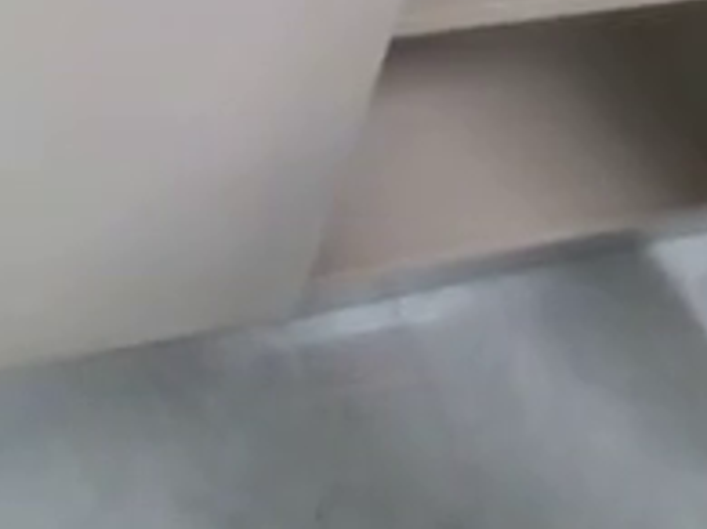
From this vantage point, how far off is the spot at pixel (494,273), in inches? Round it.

Roughly 41 in from the viewpoint.

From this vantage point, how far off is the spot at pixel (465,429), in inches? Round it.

Roughly 39 in from the viewpoint.

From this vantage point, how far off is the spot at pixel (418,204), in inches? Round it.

Roughly 36 in from the viewpoint.

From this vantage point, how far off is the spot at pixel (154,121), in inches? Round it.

Roughly 23 in from the viewpoint.

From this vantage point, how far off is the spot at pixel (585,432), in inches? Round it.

Roughly 40 in from the viewpoint.

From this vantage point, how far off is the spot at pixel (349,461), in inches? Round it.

Roughly 37 in from the viewpoint.

